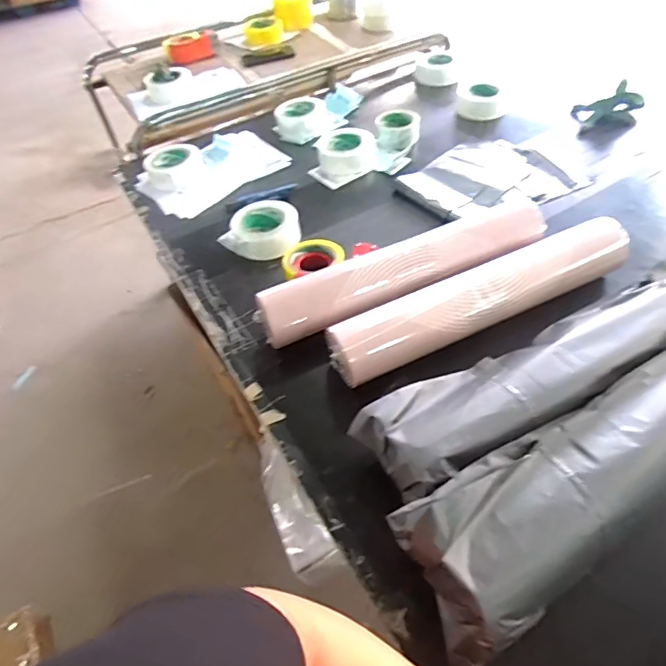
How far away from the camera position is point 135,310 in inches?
77.69

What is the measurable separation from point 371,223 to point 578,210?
1.330ft

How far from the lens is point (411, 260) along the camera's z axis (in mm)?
745

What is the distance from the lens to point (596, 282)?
77.8cm

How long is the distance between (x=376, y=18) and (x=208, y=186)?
1.015m

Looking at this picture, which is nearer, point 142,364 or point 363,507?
point 363,507

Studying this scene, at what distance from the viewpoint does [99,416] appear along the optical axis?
190.6 cm

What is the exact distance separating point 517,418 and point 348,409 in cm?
22.9

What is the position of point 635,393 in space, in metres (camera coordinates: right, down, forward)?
(0.351, 0.071, 0.533)

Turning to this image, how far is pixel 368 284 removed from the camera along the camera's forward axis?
72.7 centimetres

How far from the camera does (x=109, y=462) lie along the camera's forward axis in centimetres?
180.2

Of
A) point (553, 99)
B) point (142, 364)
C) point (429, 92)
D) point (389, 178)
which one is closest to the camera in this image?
point (389, 178)

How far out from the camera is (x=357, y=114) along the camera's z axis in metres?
1.252

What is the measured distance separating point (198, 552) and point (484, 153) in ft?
4.816

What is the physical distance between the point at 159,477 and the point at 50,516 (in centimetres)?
60.8

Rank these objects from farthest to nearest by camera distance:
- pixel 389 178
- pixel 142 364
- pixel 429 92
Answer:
pixel 142 364 > pixel 429 92 > pixel 389 178

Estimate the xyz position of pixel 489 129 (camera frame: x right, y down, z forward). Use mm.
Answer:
(404, -526, 1200)

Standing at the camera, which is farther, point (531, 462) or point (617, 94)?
point (617, 94)

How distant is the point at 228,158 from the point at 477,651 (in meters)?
1.100

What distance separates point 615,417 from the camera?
51.6 cm

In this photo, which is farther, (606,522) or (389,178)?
(389,178)

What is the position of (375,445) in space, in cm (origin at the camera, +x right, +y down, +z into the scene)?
(5.1, 13.5, 55.3)

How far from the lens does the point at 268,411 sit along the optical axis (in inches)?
26.34
